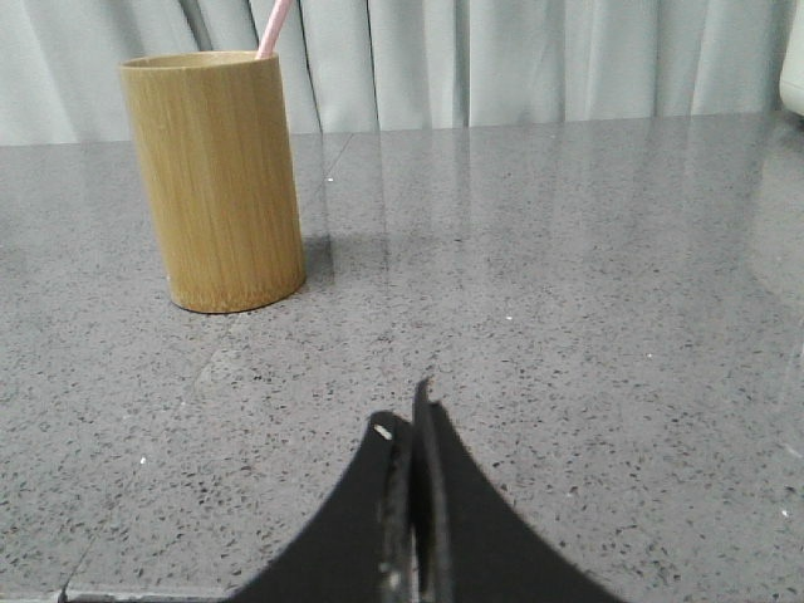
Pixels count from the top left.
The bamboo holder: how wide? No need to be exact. It's about 3 inches across.
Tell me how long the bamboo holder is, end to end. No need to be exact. Probably 6 inches.
